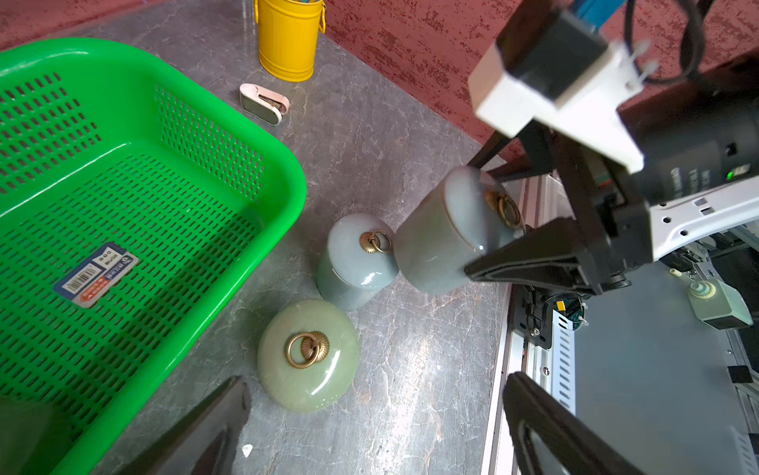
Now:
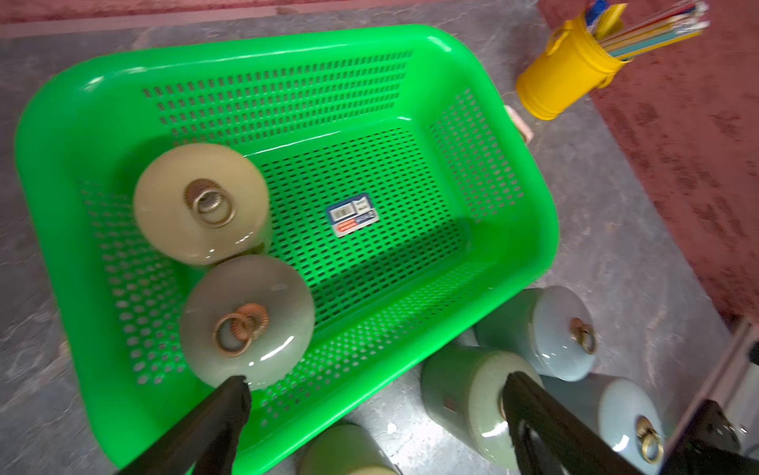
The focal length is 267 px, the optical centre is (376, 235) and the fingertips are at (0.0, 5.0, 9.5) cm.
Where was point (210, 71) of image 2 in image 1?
out of view
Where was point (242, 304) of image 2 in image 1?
out of view
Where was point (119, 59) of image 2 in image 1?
out of view
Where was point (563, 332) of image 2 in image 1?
[360, 252]
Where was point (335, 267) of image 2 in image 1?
[98, 341]
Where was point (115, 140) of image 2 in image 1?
out of view
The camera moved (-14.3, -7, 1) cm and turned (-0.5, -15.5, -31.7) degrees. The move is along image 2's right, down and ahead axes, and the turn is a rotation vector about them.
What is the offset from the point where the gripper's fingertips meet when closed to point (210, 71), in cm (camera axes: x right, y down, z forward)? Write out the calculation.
Match in image 1: out of view, so can't triangulate
Depth ~ 20.7 cm
Right of the camera ~ -12.9 cm
Down from the camera ~ -11.9 cm
Offset = (right, down, depth) - fingertips = (-12.9, -11.9, 20.7) - (0.0, 5.0, 9.5) = (-12.9, -16.9, 11.2) cm
If I closed now, would that point be between the fingertips? no
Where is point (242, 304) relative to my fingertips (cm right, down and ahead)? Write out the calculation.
Match in image 1: out of view, so can't triangulate
Depth ~ 16.8 cm
Right of the camera ~ -8.4 cm
Down from the camera ~ 4.1 cm
Offset = (right, down, depth) - fingertips = (-8.4, 4.1, 16.8) - (0.0, 5.0, 9.5) = (-8.4, -0.9, 7.3) cm
If I closed now, would that point be between the fingertips? no
